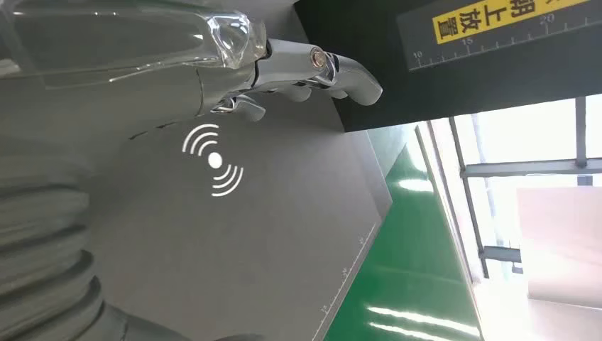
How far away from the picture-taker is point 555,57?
21.5 cm

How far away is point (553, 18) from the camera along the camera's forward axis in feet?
0.671
